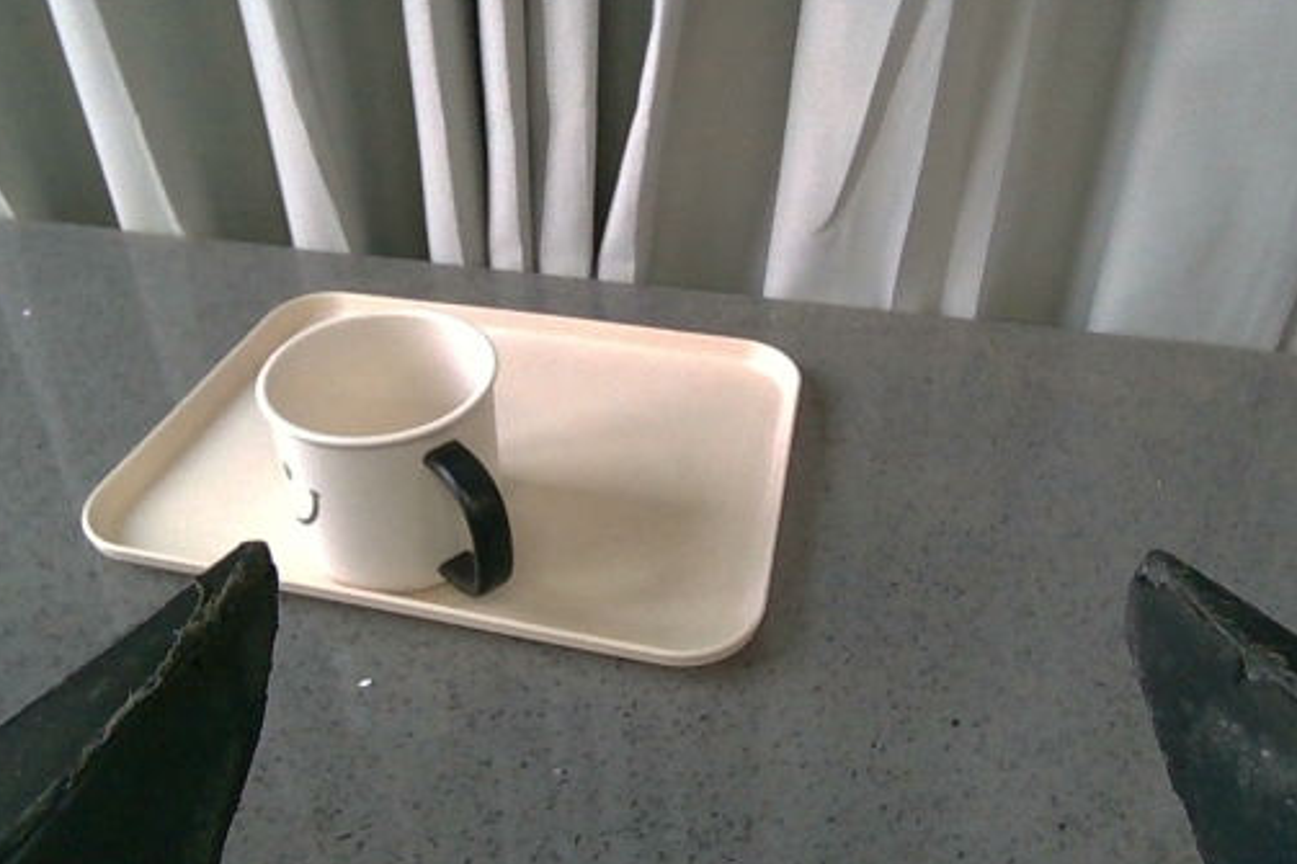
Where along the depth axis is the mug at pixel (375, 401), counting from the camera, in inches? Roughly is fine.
Somewhere near 18 inches.
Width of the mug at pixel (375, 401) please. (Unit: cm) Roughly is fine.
Looks like 8 centimeters.
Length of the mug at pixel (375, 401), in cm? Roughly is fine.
Looks like 12 centimeters.
